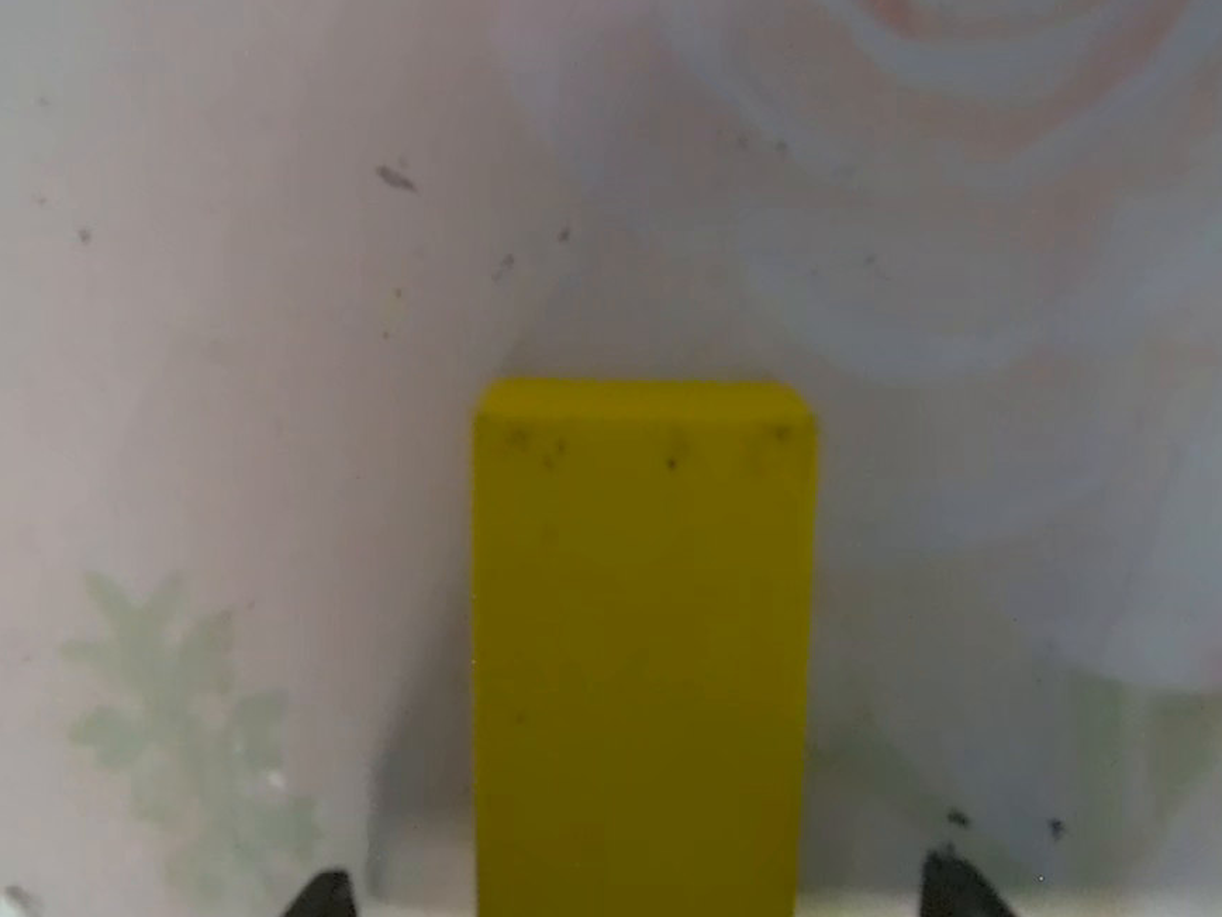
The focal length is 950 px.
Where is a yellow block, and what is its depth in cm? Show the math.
Position in the image: (642, 599)
Edges: (475, 778), (801, 778)
Apparent size = 801 - 475 = 326 px
Real size: about 2.9 cm
Depth = focal length * real size / apparent size = 950 * 2.9 / 326 = 8.5 cm
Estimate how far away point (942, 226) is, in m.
0.093
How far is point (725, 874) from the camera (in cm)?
8.7
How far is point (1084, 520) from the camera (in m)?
0.097
